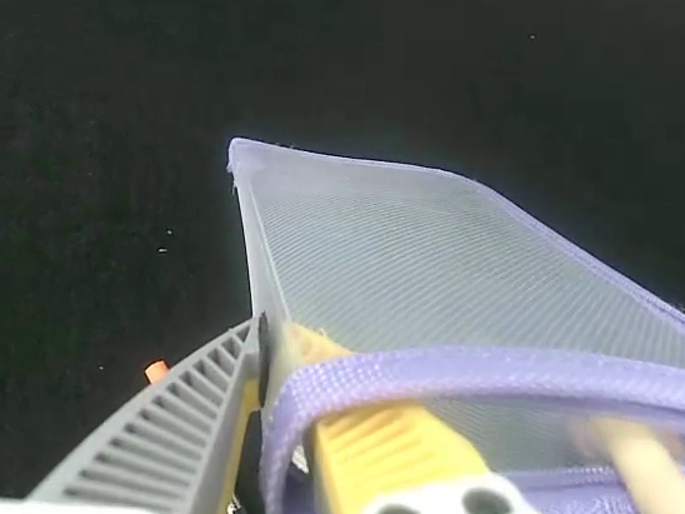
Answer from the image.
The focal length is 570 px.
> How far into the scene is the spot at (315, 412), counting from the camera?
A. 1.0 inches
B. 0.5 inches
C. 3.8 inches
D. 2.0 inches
C
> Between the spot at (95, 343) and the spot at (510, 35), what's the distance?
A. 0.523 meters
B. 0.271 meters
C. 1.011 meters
B
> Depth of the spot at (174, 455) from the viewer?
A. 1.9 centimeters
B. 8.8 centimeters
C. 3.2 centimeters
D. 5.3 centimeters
B
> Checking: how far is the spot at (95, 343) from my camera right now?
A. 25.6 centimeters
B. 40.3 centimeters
A
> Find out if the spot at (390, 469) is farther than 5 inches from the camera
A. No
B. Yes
A
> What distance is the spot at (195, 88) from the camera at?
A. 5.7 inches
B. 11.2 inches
B
